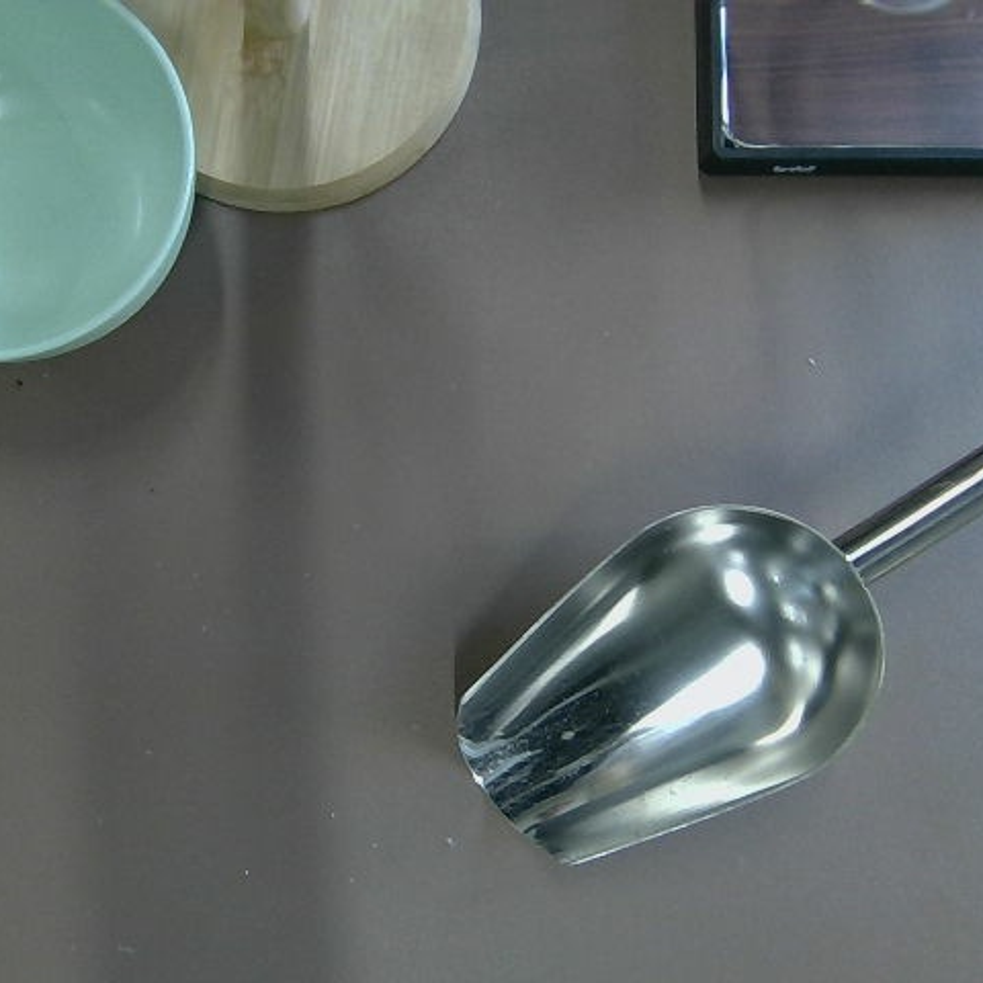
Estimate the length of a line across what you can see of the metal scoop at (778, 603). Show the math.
True size: about 8.6 cm
Edges: (740, 508), (837, 750)
Size in pixels = sqrt((837 - 740)^2 + (750 - 508)^2) = 261 px
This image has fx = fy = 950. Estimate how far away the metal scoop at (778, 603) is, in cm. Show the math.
Distance = focal length * true size / size in pixels = 950 * 8.6 / 261 = 31.3 cm
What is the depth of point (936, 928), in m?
0.345
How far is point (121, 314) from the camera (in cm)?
31.0
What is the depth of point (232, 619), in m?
0.353
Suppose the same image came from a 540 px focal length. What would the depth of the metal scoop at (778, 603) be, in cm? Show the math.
Distance = focal length * true size / size in pixels = 540 * 8.6 / 261 = 17.8 cm
